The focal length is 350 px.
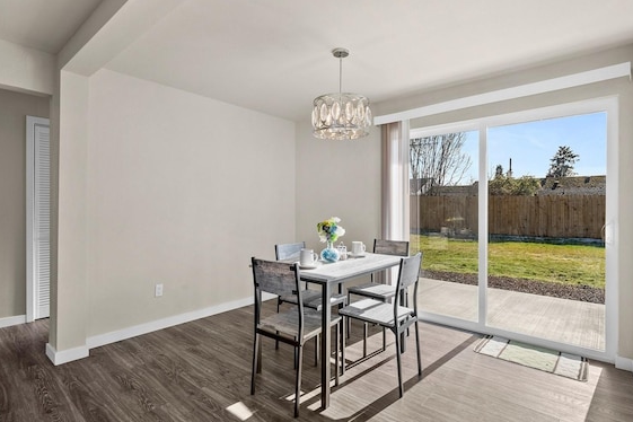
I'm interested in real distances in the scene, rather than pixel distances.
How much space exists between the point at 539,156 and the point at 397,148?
55.2 inches

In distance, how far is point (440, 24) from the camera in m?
2.47

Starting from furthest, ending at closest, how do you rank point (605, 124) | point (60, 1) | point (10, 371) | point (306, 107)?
point (306, 107) > point (605, 124) > point (10, 371) > point (60, 1)

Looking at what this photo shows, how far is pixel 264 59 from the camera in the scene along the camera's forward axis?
3002mm

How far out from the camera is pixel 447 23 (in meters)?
2.45

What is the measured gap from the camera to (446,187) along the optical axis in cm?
401

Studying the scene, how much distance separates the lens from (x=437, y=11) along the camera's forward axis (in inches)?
90.8

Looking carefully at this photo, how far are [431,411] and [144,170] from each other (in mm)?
3281

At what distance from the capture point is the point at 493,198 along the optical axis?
3.69m

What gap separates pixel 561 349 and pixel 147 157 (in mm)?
4362

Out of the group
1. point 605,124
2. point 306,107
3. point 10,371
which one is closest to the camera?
point 10,371

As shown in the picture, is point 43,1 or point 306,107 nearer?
point 43,1

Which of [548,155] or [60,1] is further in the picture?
[548,155]

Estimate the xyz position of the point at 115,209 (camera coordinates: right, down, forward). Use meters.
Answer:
(-1.95, -0.02, 3.29)

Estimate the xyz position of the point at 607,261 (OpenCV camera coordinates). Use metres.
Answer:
(2.46, 0.43, 3.06)

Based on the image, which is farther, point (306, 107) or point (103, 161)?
point (306, 107)

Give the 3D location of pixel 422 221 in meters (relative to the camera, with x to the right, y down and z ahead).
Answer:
(1.25, 0.13, 4.17)

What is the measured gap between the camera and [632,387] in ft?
8.56

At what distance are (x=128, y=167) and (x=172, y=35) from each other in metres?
1.44

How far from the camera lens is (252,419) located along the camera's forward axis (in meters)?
2.14

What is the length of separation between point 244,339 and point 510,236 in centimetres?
286

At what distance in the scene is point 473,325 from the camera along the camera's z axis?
3.75 m

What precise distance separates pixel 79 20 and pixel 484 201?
3.87 m
